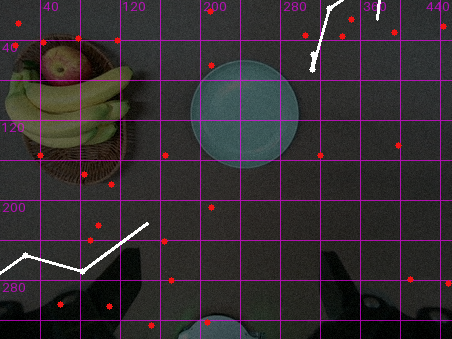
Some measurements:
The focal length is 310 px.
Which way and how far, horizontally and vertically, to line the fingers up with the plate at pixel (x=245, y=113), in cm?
0.1 cm to the right / 10.0 cm up
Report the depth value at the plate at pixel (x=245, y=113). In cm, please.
57.9 cm
